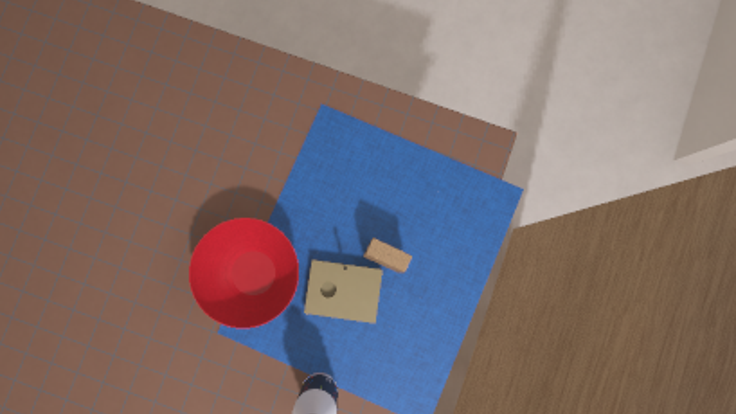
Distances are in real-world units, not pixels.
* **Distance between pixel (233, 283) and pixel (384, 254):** 0.279 metres
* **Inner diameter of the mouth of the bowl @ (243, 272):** 0.175 metres
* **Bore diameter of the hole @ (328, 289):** 0.027 metres
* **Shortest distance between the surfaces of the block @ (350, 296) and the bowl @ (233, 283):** 0.029 metres
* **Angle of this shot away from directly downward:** 10 deg
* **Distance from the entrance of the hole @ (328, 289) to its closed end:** 0.015 metres
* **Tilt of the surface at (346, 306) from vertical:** 90 deg
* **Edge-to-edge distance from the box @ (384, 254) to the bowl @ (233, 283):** 0.109 metres
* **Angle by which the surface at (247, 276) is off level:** 0 deg
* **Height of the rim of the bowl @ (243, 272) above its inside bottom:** 0.073 metres
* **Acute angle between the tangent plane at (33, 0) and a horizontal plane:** 0 deg
